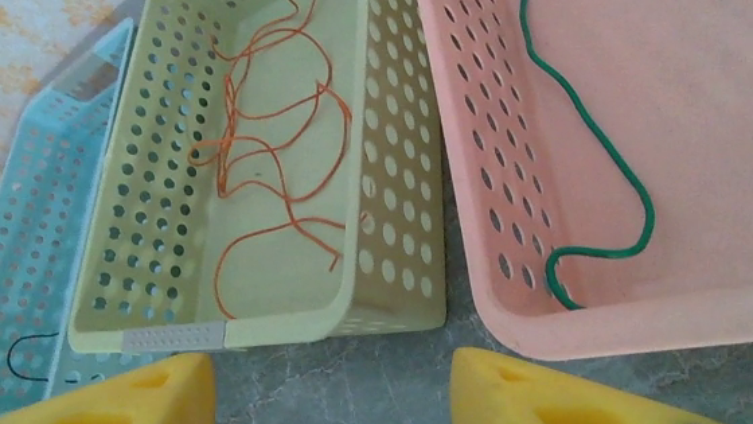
Panning which way, right or left, would bring the yellow basket at pixel (163, 228) through the centre of the view before it exits?
Answer:
left
To push the yellow basket at pixel (163, 228) off the nearer of the photo's left and right edges, which side of it do I poke, right or left?
Answer:
right
